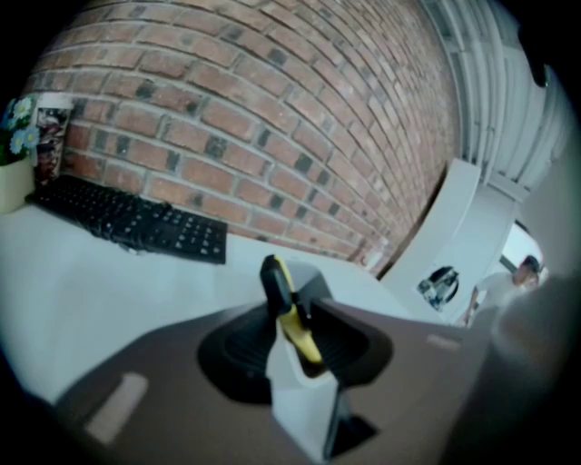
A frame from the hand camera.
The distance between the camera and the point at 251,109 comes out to 21 cm.
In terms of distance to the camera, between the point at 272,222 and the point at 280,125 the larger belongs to the point at 272,222.
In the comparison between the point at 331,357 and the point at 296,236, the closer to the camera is the point at 331,357.
